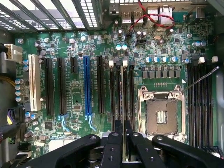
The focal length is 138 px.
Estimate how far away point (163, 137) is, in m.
0.106
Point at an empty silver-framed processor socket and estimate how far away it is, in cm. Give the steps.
Pixel: (161, 115)
Endpoints: (146, 114), (185, 113)
Apparent span = sqrt((185 - 146)^2 + (114 - 113)^2) = 39 px
Actual span: about 6.4 cm
Depth = focal length * actual span / apparent span = 138 * 6.4 / 39 = 22.6 cm
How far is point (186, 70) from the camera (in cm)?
22.1
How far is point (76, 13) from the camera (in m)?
0.169
